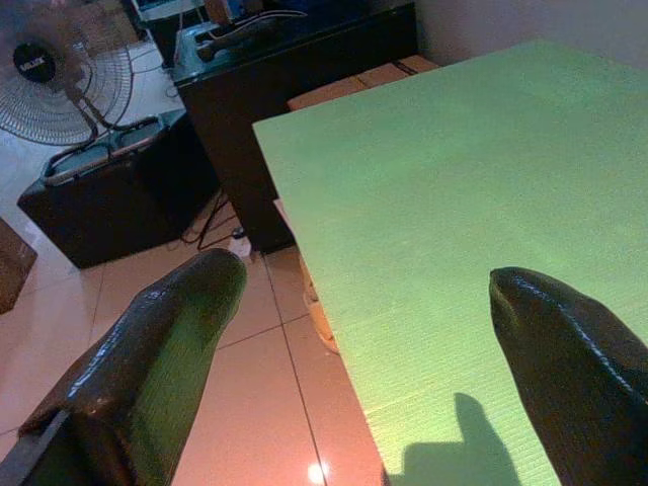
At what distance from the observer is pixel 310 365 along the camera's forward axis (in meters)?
0.880

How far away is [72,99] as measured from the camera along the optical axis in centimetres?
110.0

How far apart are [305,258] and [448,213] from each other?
0.409 feet

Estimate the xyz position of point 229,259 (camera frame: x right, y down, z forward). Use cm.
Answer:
(-2.5, 0.3, 10.2)

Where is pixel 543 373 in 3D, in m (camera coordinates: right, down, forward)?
(0.042, 0.025, 0.079)

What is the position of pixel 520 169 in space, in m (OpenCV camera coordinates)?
(0.173, -0.069, 0.365)

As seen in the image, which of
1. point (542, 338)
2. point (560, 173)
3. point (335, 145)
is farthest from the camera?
point (335, 145)

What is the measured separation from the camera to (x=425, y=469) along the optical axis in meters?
0.207

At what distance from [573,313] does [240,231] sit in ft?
3.785

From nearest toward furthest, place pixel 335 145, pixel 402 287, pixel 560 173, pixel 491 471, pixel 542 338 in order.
pixel 542 338, pixel 491 471, pixel 402 287, pixel 560 173, pixel 335 145

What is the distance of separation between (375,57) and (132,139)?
734 mm

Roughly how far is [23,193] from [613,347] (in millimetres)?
1383

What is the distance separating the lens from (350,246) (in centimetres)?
33.2

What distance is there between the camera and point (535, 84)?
0.474m

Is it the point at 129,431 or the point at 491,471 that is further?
the point at 491,471

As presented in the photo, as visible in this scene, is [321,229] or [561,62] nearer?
[321,229]

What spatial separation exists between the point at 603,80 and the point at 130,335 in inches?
21.62

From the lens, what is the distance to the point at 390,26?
2.826 feet

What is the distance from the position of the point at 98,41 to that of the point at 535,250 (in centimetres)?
120.3

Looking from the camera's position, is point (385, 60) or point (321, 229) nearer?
point (321, 229)

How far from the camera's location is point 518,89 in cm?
47.5

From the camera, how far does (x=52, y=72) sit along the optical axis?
1033 mm

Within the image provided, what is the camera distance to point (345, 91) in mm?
845
